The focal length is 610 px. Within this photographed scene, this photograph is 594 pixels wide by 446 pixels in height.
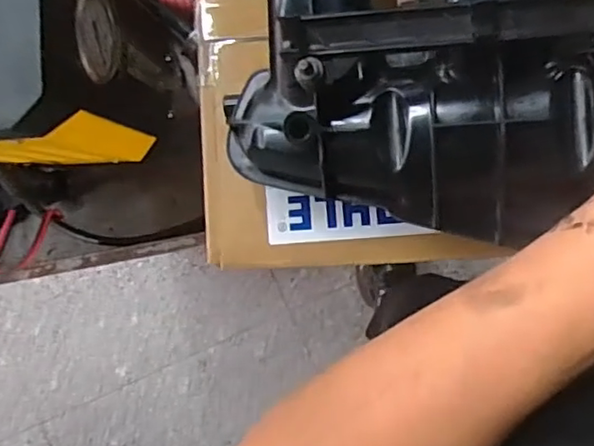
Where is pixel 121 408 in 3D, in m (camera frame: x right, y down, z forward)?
(-0.367, 0.388, 1.330)

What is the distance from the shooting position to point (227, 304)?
51.90 inches

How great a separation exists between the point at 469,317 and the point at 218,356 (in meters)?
1.107

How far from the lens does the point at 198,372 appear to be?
4.356 ft

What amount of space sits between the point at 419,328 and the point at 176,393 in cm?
112.5

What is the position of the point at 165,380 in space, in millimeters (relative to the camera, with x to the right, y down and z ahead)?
(-276, 330, 1328)

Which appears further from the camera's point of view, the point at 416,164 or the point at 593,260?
the point at 416,164

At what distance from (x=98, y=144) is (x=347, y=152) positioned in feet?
0.903

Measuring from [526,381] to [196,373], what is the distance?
1.139 metres

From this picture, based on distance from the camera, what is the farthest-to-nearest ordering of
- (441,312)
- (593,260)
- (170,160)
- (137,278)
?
(137,278) → (170,160) → (441,312) → (593,260)

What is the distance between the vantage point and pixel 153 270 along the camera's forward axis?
50.84 inches

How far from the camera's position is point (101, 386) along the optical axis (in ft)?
4.352

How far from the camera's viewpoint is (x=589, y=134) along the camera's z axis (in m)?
0.285

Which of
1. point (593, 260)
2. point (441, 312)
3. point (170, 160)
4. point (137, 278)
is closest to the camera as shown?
point (593, 260)

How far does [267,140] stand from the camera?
0.317m

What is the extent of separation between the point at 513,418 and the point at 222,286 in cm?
107.0

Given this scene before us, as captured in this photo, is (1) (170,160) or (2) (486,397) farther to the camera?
(1) (170,160)

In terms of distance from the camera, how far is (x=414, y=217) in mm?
319

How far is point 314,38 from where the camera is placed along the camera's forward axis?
277 millimetres

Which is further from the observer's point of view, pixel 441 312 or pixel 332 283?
pixel 332 283

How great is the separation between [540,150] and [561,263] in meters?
0.060

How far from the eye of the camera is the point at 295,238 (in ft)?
1.259

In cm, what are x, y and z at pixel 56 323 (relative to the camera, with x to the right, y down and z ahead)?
(-49.7, 20.5, 130.6)
